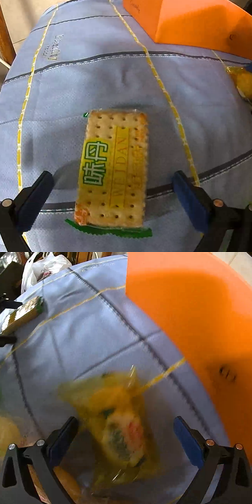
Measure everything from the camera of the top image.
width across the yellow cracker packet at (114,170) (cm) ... 5.3
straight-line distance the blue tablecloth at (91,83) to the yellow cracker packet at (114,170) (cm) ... 10.4
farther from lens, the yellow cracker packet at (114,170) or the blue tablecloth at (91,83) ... blue tablecloth
